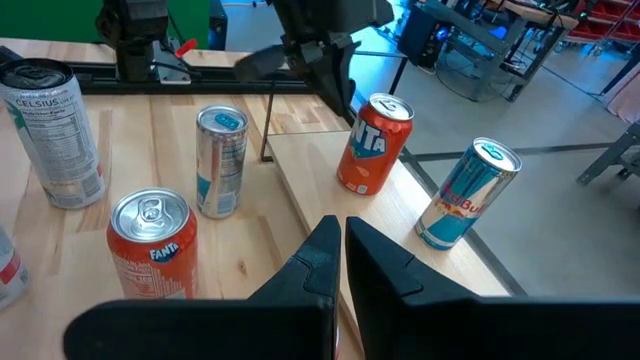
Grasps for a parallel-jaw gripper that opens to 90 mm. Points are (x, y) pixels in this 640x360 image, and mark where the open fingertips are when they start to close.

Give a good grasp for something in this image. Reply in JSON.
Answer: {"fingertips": [[186, 139], [255, 144]]}

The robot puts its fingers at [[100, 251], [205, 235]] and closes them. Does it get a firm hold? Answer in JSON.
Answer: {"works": true}

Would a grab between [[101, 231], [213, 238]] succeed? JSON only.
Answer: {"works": true}

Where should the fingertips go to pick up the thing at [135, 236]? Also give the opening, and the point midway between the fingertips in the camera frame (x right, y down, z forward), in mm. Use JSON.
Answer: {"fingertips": [[93, 253], [209, 230]], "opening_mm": 86, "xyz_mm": [-133, 52, 265]}

